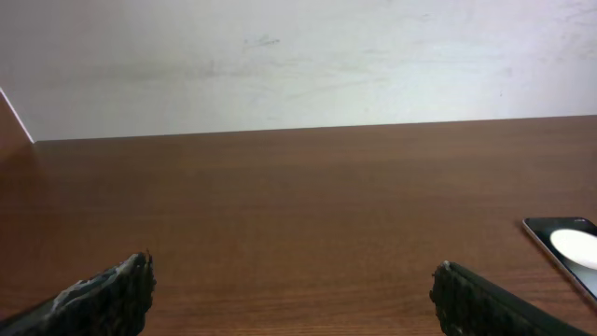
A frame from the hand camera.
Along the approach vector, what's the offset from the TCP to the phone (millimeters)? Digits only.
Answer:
190
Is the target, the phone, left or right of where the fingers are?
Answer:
right
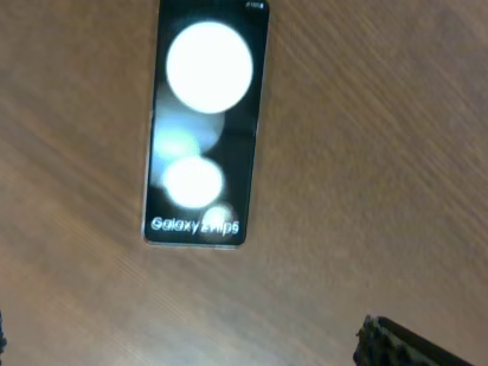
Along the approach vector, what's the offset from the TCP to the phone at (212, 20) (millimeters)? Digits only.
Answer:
202
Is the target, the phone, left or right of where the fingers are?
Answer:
right
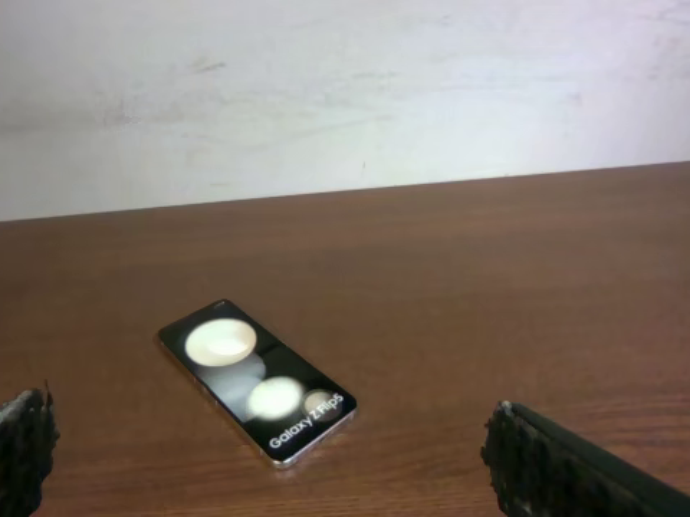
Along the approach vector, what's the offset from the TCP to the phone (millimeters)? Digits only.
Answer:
169
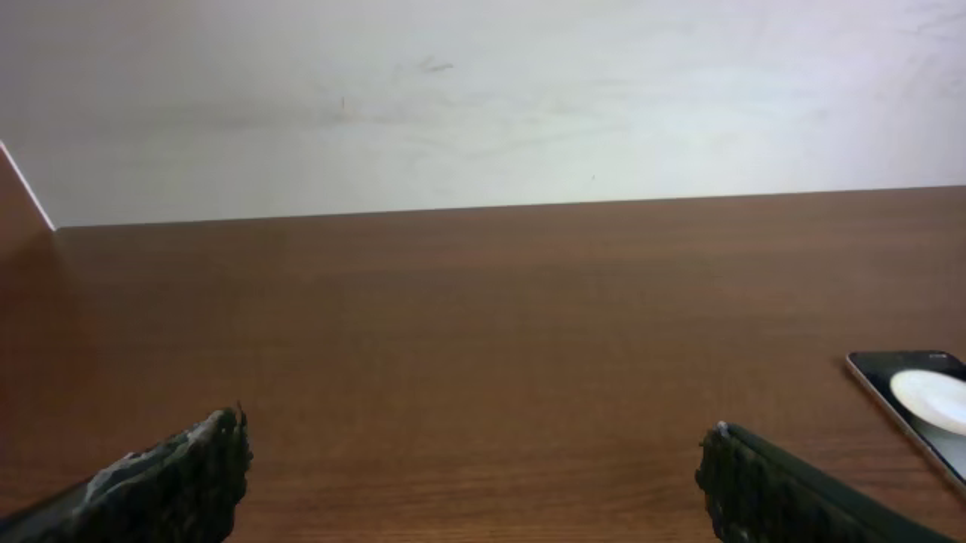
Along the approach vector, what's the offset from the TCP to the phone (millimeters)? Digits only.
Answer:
150
